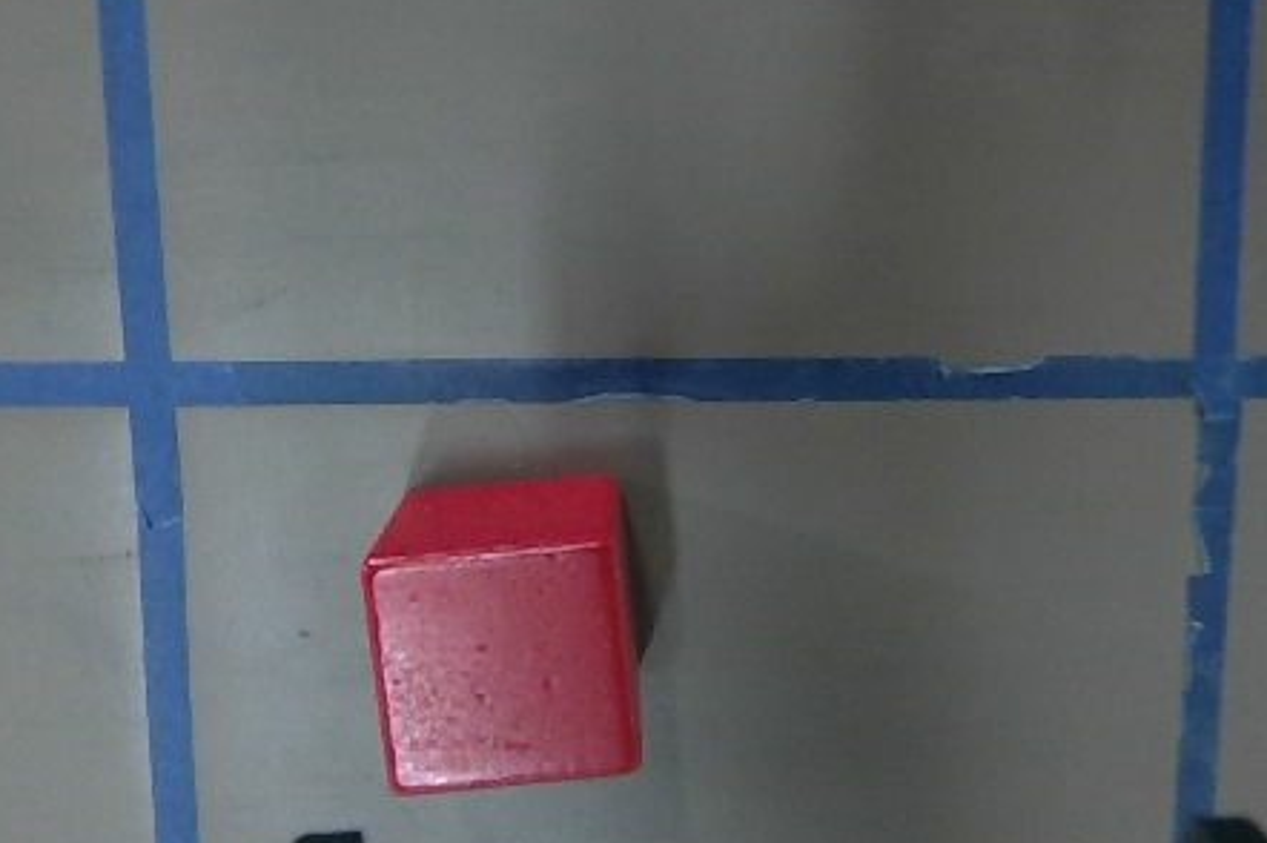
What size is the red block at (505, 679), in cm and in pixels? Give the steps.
Actual size ≈ 6.4 cm
Edges: (488, 485), (515, 785)
Size in pixels = √((515 − 488)² + (785 − 485)²) = 301 px
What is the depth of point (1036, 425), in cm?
29.8
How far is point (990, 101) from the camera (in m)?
0.286
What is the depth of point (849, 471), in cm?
29.8
